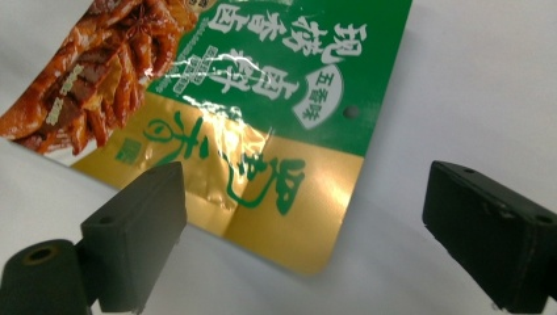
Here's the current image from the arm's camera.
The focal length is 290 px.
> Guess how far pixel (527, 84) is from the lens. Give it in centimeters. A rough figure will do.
15cm
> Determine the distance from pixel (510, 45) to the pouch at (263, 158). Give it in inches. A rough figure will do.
6in
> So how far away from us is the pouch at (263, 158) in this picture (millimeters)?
146mm
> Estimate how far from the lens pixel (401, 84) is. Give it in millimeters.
159mm
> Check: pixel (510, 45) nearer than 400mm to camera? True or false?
True
